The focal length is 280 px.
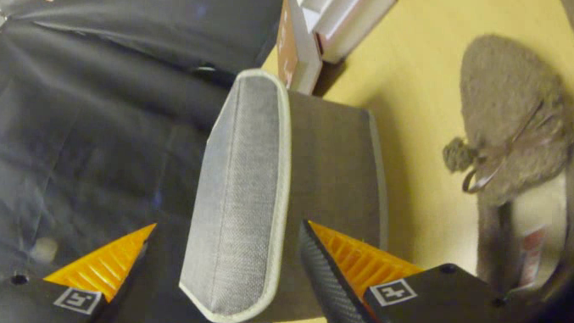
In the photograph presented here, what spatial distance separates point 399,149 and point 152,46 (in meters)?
1.04

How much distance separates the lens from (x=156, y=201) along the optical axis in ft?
2.63

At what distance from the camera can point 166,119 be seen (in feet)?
2.97

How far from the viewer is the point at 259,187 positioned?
20.8 cm

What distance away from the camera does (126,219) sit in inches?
29.34

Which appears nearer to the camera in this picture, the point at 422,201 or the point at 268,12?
the point at 422,201

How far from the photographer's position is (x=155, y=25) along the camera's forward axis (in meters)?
0.83

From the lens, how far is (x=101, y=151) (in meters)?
0.77

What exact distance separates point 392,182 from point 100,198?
819 mm

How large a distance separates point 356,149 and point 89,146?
2.820 ft

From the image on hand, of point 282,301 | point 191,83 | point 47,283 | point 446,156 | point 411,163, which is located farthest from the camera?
point 191,83

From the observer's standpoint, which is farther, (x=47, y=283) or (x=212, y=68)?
(x=212, y=68)

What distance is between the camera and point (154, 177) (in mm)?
824

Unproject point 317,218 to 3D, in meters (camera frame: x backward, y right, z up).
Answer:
(-0.233, 0.027, -0.056)

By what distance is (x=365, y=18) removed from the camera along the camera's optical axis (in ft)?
1.12

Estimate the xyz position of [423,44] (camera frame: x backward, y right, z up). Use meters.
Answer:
(-0.273, 0.169, 0.145)

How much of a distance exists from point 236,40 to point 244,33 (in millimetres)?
51
